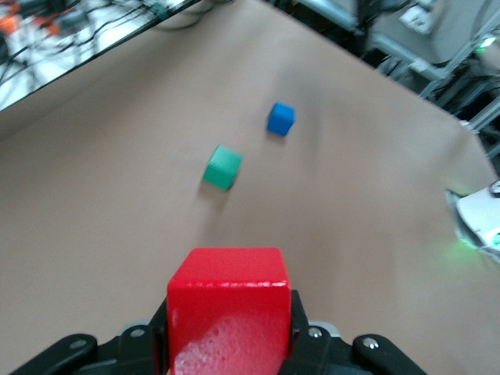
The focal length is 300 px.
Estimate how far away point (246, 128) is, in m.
0.674
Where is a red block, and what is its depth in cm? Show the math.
Pixel: (230, 294)
Endpoints: (168, 311), (290, 311)
Span in the image = 290 - 168 = 122 px
Real span ≈ 5.0 cm
Distance from the camera = focal length · real span / span in the image = 300 · 5.0 / 122 = 12.3 cm
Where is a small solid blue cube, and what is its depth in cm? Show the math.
Pixel: (280, 121)
Endpoints: (275, 133), (287, 105)
Span in the image = √((287 - 275)² + (133 - 105)²) = 30 px
Real span ≈ 6.8 cm
Distance from the camera = focal length · real span / span in the image = 300 · 6.8 / 30 = 68.0 cm
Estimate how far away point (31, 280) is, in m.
0.344
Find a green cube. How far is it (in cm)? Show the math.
Pixel: (223, 167)
Endpoints: (215, 185), (231, 150)
Span in the image = √((231 - 215)² + (185 - 150)²) = 38 px
Real span ≈ 6.9 cm
Distance from the camera = focal length · real span / span in the image = 300 · 6.9 / 38 = 54.5 cm
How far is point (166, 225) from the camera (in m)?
0.451
